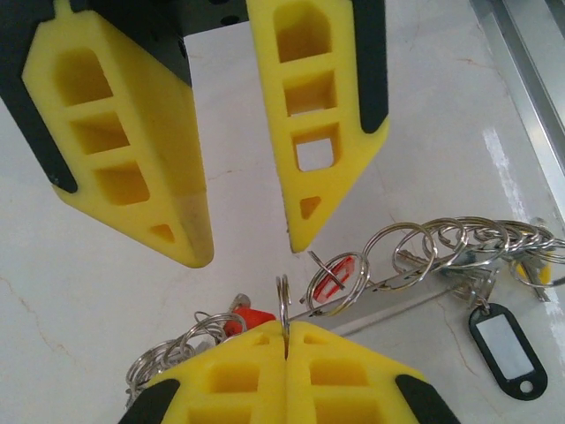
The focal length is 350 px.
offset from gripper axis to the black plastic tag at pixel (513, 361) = Right by 11.5 cm, down by 7.3 cm
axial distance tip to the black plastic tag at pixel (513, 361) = 5.6 cm
